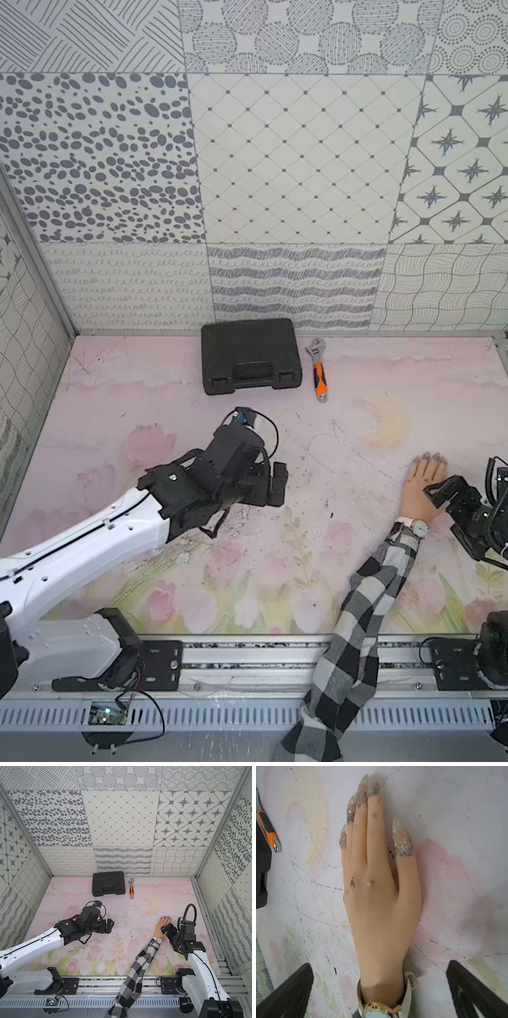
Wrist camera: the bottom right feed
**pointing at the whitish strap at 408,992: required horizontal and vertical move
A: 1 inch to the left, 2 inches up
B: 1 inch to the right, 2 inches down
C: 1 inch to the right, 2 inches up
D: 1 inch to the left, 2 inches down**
B

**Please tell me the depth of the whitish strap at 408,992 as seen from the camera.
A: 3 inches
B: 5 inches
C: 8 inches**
B

